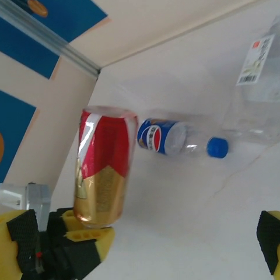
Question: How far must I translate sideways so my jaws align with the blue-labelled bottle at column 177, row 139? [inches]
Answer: 1.9 inches right or so.

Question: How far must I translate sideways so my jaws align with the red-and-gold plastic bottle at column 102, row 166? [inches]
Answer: 1.9 inches left or so.

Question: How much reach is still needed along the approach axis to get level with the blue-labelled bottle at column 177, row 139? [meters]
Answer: 0.267 meters forward.

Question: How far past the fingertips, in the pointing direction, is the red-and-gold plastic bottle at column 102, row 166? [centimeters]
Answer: The red-and-gold plastic bottle at column 102, row 166 is 14.3 centimeters ahead.

